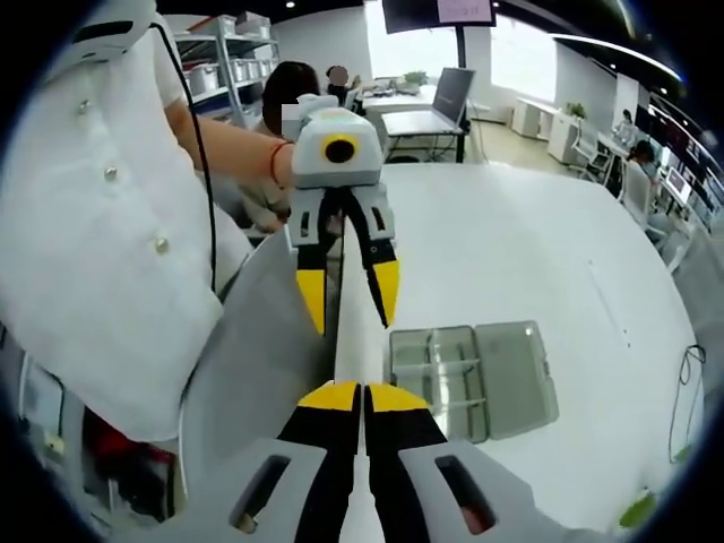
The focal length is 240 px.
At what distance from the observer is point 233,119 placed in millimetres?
1473

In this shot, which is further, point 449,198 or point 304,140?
point 449,198

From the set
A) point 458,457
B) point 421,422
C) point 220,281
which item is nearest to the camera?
point 458,457

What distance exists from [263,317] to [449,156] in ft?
8.337

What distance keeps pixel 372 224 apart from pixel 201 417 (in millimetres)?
251

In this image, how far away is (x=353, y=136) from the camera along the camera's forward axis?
6.02 inches

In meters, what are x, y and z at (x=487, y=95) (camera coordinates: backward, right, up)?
(-3.082, 2.332, 3.415)

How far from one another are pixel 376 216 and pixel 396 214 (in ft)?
1.210

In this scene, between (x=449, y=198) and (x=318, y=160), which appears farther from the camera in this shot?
(x=449, y=198)

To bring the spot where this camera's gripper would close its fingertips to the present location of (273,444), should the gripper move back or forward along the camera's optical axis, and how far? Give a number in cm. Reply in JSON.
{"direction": "back", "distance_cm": 7.1}

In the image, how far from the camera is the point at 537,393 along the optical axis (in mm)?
235

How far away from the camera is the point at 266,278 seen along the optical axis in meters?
0.302

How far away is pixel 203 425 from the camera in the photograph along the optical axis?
6.43 inches

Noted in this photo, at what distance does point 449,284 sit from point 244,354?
1.113ft

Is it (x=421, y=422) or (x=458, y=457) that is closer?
(x=458, y=457)

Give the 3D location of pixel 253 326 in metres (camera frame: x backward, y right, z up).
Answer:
(-0.276, -0.137, -0.062)

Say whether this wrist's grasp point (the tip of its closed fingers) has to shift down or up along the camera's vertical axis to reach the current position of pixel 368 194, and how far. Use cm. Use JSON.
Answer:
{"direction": "up", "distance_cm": 13.5}

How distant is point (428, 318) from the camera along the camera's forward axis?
0.364 metres

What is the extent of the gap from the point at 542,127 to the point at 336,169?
5126mm

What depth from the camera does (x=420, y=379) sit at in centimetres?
30.2

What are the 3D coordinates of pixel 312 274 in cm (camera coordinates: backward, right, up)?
(-17.9, -3.8, 0.2)

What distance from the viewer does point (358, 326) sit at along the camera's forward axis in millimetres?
370

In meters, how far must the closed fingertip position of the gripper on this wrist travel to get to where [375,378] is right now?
0.203

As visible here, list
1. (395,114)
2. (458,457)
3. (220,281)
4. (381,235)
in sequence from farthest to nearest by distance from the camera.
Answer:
(395,114) > (220,281) > (381,235) > (458,457)

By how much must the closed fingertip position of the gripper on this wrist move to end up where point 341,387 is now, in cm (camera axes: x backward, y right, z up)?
(2.5, -1.4, 1.2)

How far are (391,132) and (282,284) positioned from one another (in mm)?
643

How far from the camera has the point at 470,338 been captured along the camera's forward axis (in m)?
0.298
